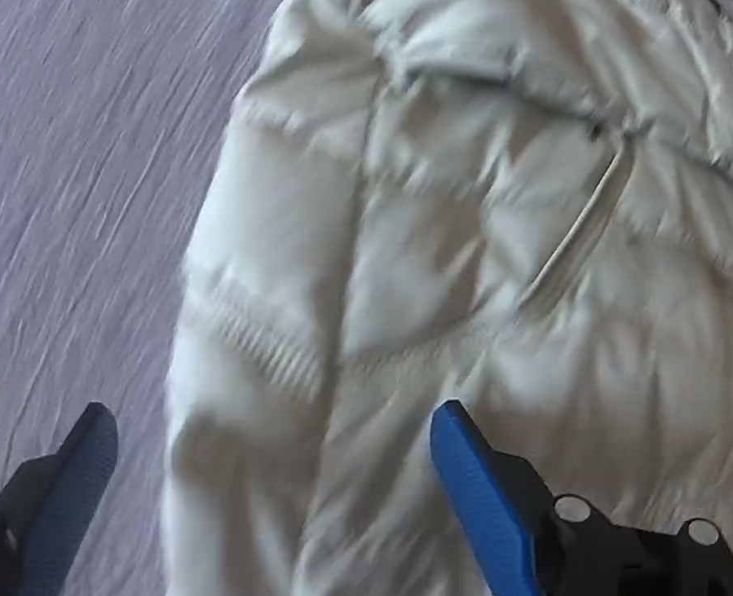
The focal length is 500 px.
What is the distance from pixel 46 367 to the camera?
13.8 centimetres

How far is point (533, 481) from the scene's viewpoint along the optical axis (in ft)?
0.293

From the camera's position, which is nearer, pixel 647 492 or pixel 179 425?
pixel 179 425

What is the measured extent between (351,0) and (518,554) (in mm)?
182

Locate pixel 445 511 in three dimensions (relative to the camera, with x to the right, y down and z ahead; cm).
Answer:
(2.3, 5.7, 12.6)

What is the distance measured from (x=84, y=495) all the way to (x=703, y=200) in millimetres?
260

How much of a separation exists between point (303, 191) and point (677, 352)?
14.3cm

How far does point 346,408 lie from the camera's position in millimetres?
131

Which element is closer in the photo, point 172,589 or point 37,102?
point 172,589

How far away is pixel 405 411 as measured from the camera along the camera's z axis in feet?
0.440

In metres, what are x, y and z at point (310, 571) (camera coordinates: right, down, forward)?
(-0.012, 0.069, 0.114)

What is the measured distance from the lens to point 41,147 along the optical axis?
15.5 cm

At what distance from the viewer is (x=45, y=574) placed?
61 mm

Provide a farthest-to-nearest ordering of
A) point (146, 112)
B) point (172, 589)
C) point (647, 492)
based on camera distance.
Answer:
1. point (146, 112)
2. point (647, 492)
3. point (172, 589)

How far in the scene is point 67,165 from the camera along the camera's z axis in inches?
6.15

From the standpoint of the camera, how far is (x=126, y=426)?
0.142 meters

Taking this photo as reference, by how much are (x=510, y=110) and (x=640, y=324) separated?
93 mm

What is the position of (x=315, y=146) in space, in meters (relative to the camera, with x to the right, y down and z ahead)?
(-0.016, -0.050, 0.159)

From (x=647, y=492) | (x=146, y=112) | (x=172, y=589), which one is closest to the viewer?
(x=172, y=589)

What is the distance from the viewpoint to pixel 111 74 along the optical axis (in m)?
0.171

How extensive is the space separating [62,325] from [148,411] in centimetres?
4.1

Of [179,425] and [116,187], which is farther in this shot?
[116,187]

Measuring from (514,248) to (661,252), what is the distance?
0.069m
